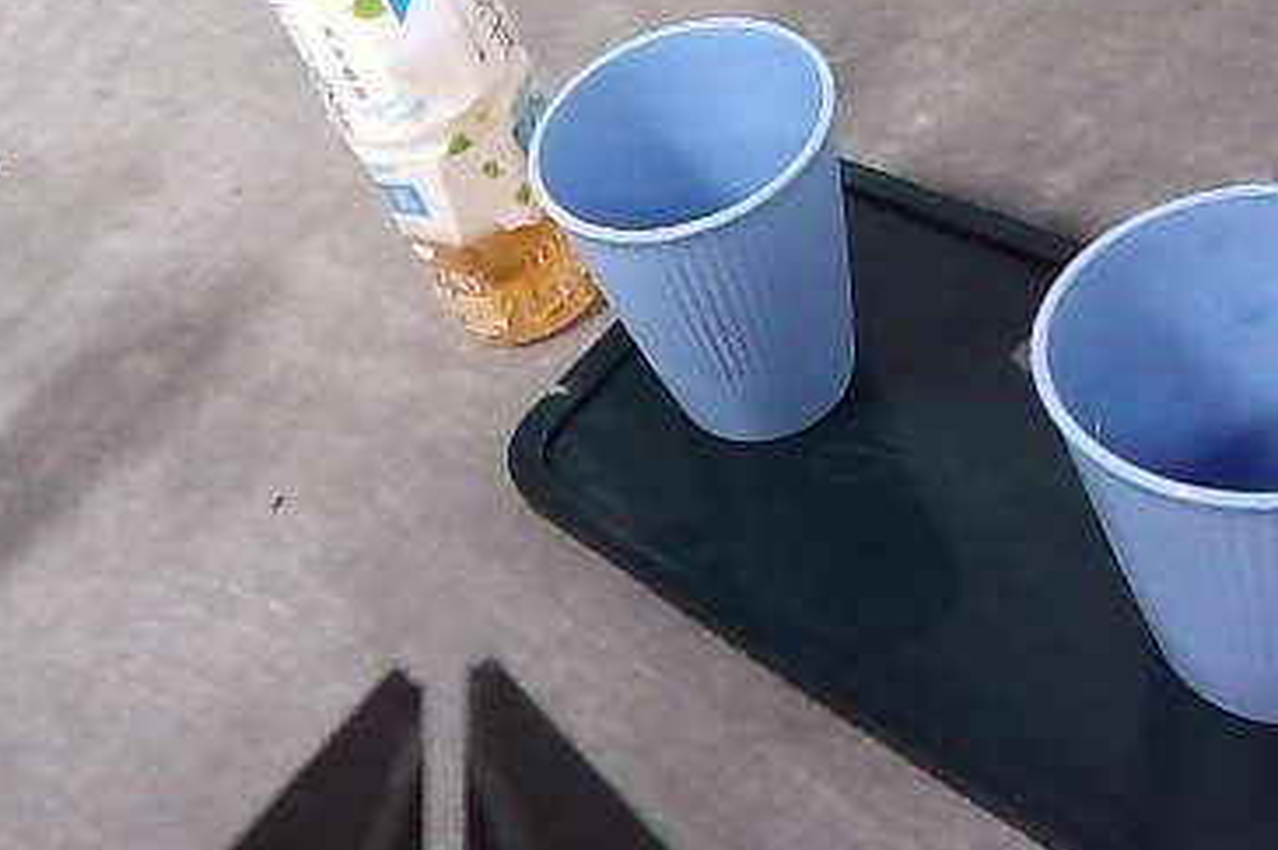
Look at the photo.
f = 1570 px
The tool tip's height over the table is 11.0 in.
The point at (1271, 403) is 1.9 in above the table.
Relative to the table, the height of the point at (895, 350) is 0.0 in.
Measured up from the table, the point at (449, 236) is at 2.1 in.
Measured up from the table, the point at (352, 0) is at 5.9 in.
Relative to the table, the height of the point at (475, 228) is 2.1 in.
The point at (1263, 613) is 2.5 in above the table.
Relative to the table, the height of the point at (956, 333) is 0.0 in.
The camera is 15.0 in above the table.
